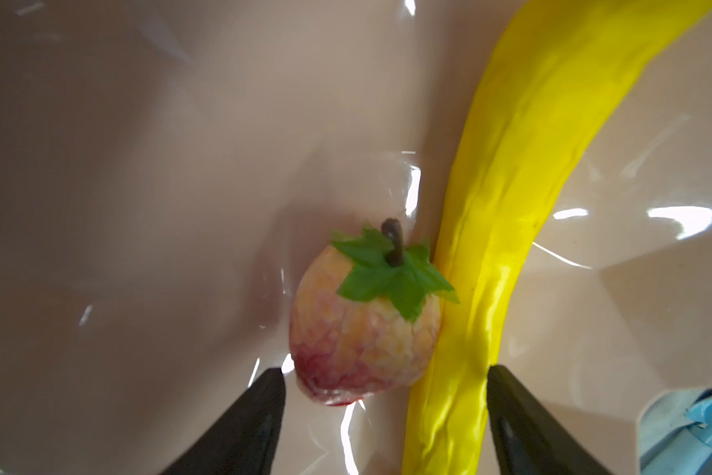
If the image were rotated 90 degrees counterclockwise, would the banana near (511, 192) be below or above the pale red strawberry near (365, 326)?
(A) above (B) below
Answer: A
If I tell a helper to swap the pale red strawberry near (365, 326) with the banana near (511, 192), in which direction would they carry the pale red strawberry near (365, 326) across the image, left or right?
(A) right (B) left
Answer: A
